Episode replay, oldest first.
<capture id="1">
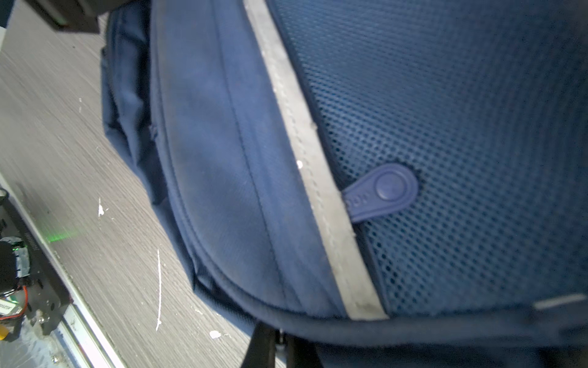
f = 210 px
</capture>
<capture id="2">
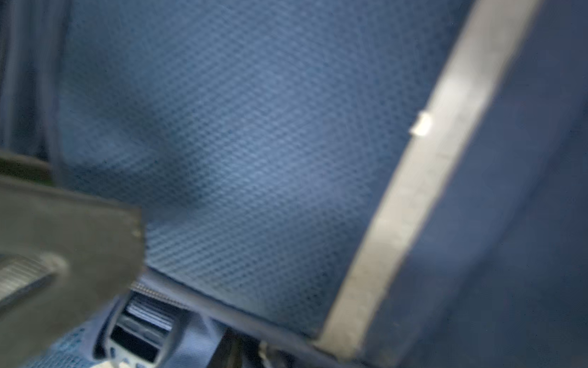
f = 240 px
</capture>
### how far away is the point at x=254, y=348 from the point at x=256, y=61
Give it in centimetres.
8.9

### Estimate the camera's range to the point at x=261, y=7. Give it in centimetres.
5.5

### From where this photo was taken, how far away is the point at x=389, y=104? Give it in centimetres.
5.7

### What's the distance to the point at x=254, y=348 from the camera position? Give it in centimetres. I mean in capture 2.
8.4

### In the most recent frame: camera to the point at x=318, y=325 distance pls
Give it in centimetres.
7.9

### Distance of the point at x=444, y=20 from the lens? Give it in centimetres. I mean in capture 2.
5.5

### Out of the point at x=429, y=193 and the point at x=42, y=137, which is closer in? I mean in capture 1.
point at x=429, y=193

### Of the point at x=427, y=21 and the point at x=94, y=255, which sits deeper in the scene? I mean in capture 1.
point at x=94, y=255

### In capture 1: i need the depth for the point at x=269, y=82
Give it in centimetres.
7.2

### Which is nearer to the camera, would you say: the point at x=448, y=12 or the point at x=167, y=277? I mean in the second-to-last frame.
point at x=448, y=12

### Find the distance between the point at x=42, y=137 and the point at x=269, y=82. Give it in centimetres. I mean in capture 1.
39.5

